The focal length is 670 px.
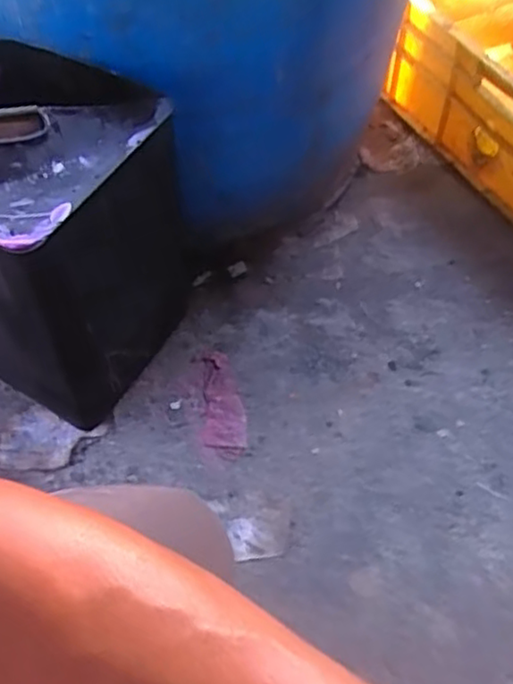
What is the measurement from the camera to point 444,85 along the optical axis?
40.17 inches

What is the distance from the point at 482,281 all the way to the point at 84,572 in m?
0.776

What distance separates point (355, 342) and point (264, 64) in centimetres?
38.5

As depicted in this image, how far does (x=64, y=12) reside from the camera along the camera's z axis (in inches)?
24.03

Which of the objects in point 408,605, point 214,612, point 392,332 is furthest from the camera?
point 392,332

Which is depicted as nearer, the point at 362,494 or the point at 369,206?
the point at 362,494

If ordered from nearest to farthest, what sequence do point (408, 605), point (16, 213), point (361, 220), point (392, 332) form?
point (16, 213) < point (408, 605) < point (392, 332) < point (361, 220)

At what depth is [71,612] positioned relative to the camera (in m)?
0.293

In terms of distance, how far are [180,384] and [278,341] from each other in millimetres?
142

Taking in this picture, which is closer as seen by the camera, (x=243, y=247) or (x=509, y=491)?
(x=509, y=491)

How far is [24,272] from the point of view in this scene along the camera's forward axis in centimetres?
57.6

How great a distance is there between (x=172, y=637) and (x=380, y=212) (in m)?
0.834

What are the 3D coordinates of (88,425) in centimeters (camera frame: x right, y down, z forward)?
(-21.5, 10.5, 85.0)

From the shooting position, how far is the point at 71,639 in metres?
0.295

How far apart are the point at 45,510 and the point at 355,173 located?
858mm

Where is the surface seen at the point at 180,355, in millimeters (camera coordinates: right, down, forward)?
(-102, 17, 901)

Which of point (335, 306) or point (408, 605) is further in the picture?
point (335, 306)

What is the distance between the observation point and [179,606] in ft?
1.020

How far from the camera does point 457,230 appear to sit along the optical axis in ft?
3.303

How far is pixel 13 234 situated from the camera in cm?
55.5

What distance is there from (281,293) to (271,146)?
23.9cm

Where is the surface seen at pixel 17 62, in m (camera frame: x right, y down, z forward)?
(-0.260, -0.305, 0.693)

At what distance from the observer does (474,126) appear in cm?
98.8
